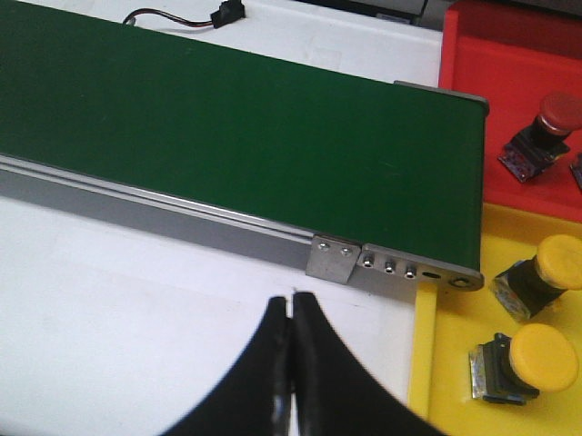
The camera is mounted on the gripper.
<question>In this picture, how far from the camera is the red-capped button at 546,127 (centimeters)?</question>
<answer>I'd say 35.5 centimeters.</answer>
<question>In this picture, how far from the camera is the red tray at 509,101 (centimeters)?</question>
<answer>I'd say 45.7 centimeters.</answer>
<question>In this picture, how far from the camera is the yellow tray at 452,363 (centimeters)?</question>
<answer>I'd say 32.6 centimeters.</answer>
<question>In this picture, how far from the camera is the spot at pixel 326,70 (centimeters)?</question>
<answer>I'd say 36.7 centimeters.</answer>
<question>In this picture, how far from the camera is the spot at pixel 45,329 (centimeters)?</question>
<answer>I'd say 32.5 centimeters.</answer>
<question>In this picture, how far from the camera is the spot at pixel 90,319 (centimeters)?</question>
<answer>I'd say 33.1 centimeters.</answer>
